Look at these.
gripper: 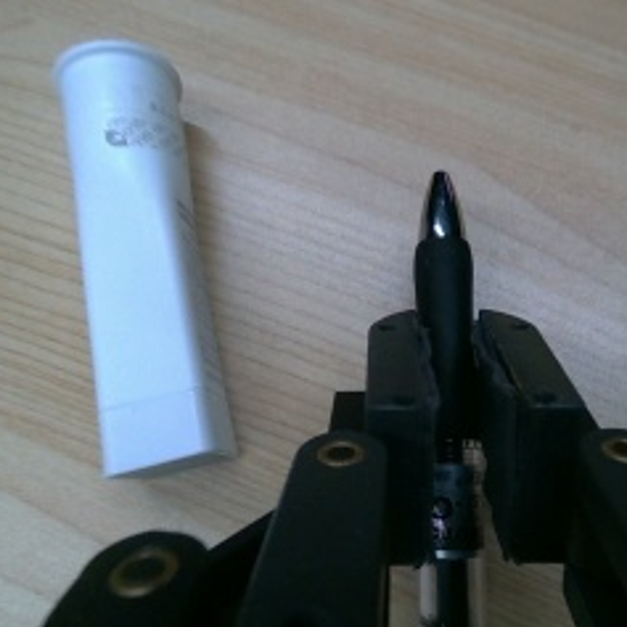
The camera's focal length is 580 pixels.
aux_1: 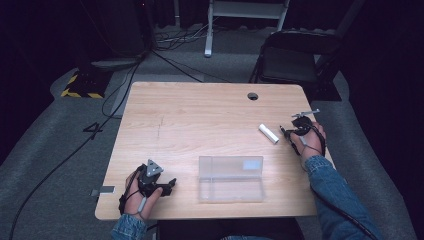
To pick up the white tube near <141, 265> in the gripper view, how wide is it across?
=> ~2.1 cm
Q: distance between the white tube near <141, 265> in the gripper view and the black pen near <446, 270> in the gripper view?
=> ~5.8 cm
